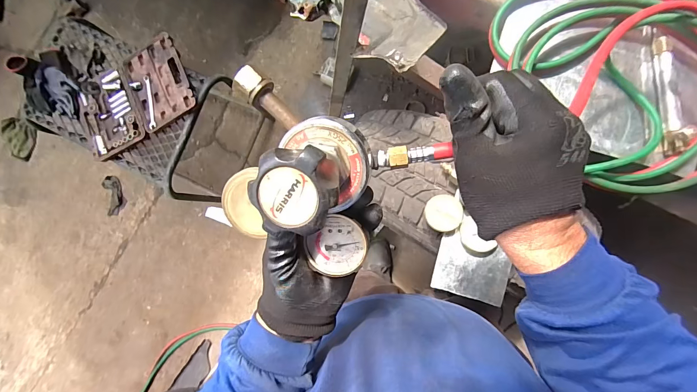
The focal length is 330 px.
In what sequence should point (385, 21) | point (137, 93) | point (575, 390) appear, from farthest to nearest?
1. point (137, 93)
2. point (385, 21)
3. point (575, 390)

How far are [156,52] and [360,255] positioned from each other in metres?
1.137

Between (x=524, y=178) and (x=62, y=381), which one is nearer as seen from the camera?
(x=524, y=178)

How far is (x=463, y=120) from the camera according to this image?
0.231 metres

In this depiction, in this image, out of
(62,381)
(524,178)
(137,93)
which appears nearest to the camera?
(524,178)

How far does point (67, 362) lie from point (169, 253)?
0.813m

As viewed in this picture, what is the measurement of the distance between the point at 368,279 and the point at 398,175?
0.883 ft

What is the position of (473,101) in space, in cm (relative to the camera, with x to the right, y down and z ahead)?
(8.4, -6.4, 22.3)

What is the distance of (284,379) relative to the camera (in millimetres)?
318

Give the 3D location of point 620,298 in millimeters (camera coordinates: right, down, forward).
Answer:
(187, 70, 226)

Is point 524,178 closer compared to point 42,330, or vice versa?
point 524,178

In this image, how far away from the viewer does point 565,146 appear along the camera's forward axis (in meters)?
0.214

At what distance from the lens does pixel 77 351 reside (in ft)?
5.496

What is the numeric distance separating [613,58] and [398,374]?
726 millimetres

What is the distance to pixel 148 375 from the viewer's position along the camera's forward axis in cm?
159.3

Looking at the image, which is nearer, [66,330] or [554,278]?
[554,278]

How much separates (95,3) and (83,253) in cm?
136.7

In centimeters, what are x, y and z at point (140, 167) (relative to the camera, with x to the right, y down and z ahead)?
(-69.1, -9.4, 109.5)

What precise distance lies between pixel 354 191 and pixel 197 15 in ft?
6.135

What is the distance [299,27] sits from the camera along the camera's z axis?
5.240 ft

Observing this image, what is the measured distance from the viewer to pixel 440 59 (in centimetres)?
126.1

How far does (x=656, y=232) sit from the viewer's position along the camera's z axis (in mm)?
1375

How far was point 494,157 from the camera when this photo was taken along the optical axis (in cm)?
22.8
